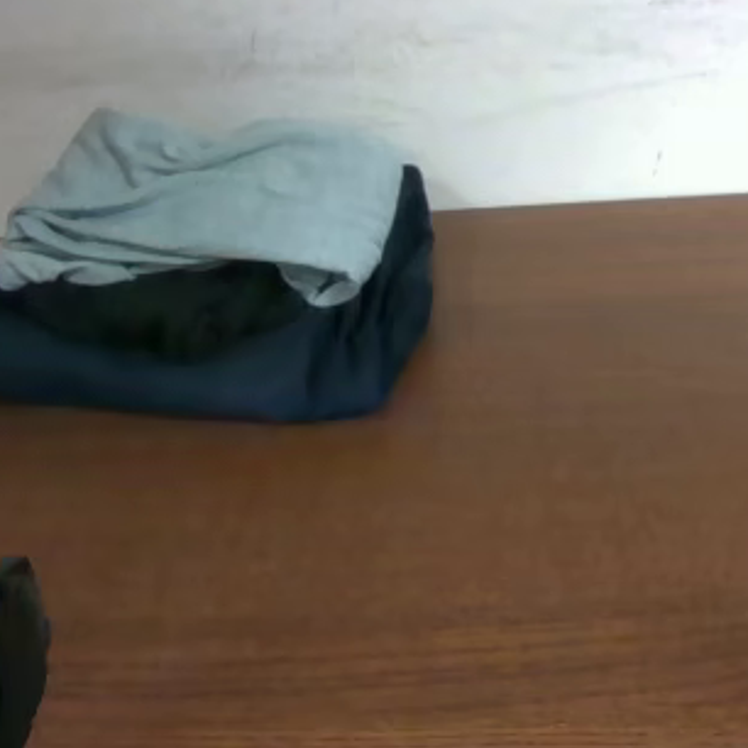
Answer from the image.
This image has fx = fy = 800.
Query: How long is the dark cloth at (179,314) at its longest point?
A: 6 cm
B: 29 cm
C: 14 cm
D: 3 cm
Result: C
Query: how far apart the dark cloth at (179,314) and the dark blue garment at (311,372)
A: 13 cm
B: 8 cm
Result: B
